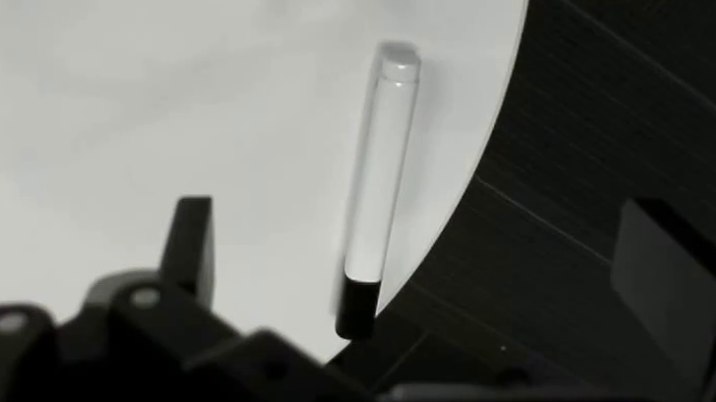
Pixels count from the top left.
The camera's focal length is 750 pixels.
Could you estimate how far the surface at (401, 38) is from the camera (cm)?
The surface at (401, 38) is at a depth of 32.0 cm.
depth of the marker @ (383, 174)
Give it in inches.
Along the camera's viewing axis, the marker @ (383, 174) is 13.7 in out.
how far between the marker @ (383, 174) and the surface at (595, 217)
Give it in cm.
The real-world distance between the marker @ (383, 174) and the surface at (595, 217) is approximately 100.6 cm.
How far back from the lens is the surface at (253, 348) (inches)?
Measured from the camera, the surface at (253, 348) is 3.8 in away.
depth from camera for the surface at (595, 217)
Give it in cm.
The surface at (595, 217) sits 128.1 cm from the camera.
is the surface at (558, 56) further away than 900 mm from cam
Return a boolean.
true
